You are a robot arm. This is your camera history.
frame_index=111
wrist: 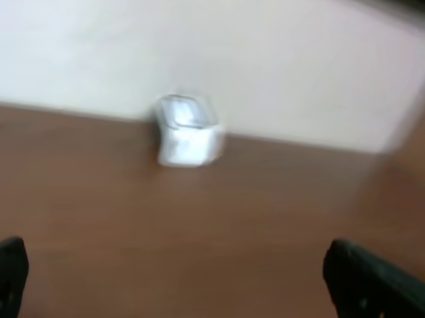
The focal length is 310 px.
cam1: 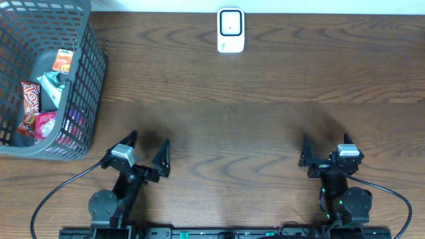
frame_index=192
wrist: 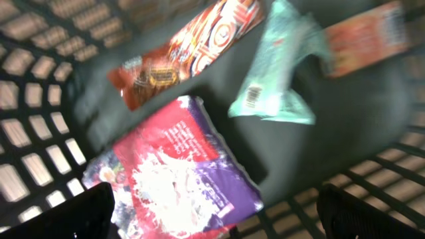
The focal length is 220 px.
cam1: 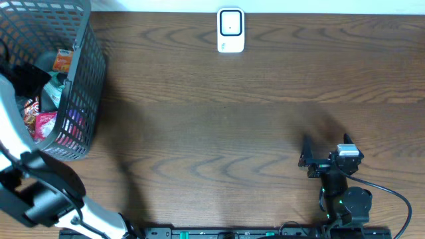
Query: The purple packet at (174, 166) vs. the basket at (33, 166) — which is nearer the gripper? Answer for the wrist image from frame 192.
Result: The purple packet
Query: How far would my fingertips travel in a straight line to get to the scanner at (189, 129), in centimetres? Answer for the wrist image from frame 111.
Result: 42.2 centimeters
